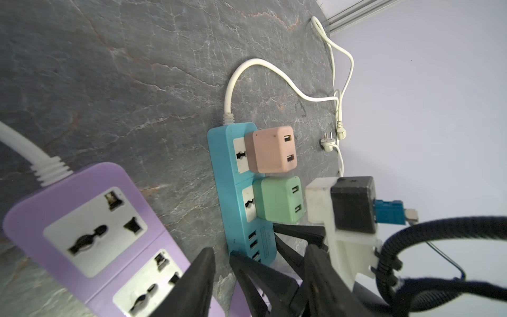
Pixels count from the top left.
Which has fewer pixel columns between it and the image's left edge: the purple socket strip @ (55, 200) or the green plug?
the purple socket strip
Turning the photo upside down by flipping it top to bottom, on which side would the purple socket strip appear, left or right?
left
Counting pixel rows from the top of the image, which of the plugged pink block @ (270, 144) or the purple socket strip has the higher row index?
the purple socket strip
